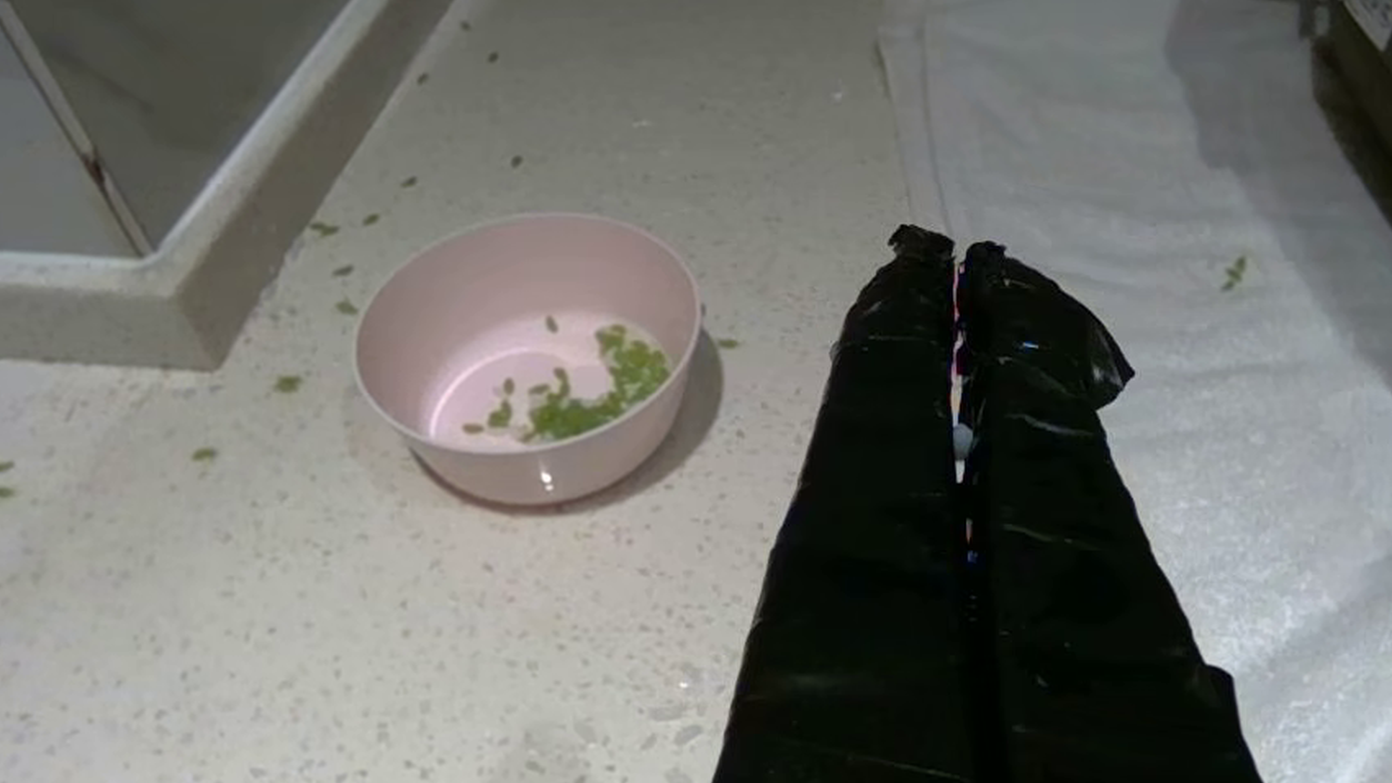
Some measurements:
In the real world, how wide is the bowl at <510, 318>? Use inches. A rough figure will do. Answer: 5 in.
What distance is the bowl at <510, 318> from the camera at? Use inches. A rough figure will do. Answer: 17 in.
